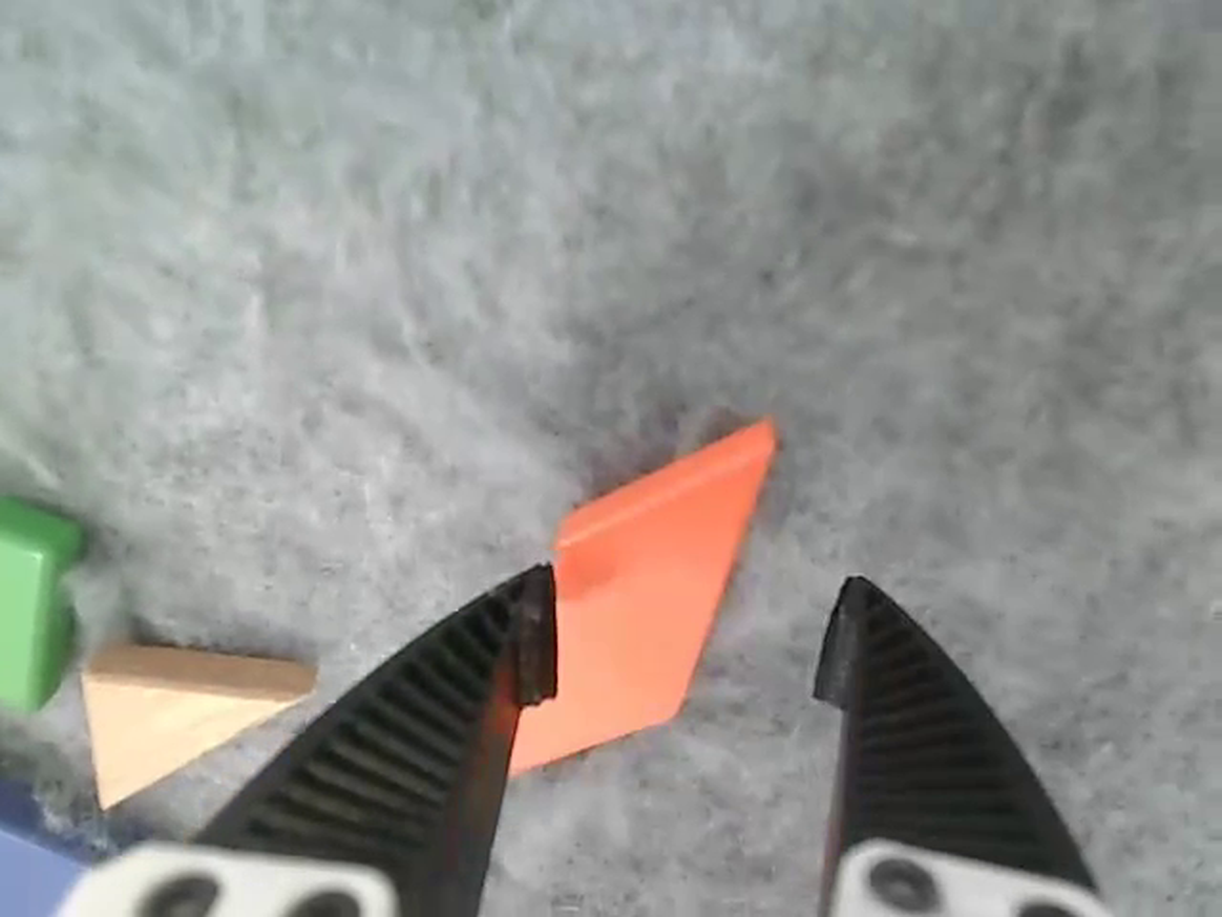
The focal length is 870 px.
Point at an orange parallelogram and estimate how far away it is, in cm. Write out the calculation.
Pixel: (650, 583)
Endpoints: (552, 567), (712, 623)
Size in pixels = sqrt((712 - 552)**2 + (623 - 567)**2) = 170 px
Physical size ~ 2.8 cm
Depth = focal length * physical size / size in pixels = 870 * 2.8 / 170 = 14.3 cm
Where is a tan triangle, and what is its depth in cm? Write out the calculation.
Pixel: (172, 703)
Endpoints: (158, 647), (213, 747)
Size in pixels = sqrt((213 - 158)**2 + (747 - 647)**2) = 114 px
Physical size ~ 2.0 cm
Depth = focal length * physical size / size in pixels = 870 * 2.0 / 114 = 15.3 cm
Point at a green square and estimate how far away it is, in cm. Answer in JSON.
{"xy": [33, 602], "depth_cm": 13.6}
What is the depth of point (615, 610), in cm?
14.2
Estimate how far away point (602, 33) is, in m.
0.11
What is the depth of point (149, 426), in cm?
13.2
